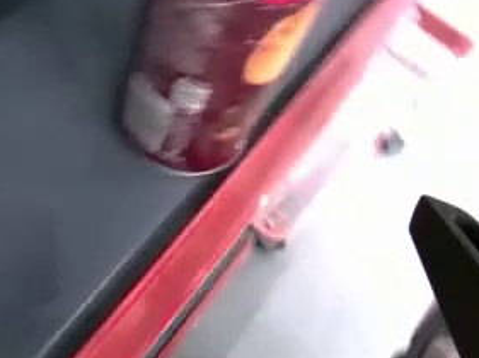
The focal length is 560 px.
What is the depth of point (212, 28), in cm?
19.7
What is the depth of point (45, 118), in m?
0.27
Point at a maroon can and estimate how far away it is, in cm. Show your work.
Position in the image: (219, 41)
Edges: (147, 10), (295, 55)
Apparent size = √((295 - 147)² + (55 - 10)²) = 155 px
True size ≈ 6.0 cm
Distance = focal length × true size / apparent size = 560 × 6.0 / 155 = 21.7 cm
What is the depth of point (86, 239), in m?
0.25
